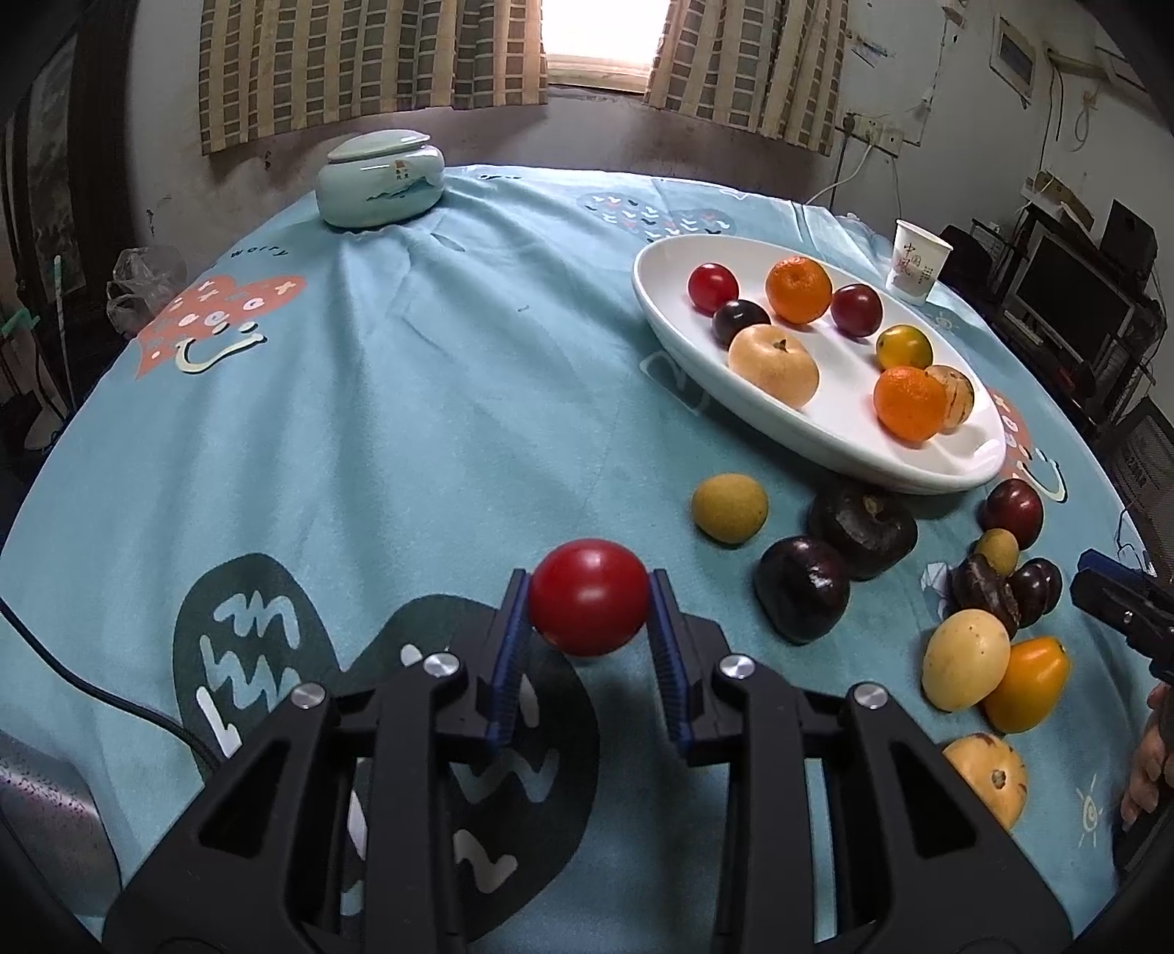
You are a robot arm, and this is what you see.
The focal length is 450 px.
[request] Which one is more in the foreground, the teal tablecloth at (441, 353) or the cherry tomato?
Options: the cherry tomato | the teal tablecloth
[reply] the cherry tomato
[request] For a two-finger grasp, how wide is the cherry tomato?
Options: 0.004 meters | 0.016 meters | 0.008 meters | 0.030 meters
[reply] 0.030 meters
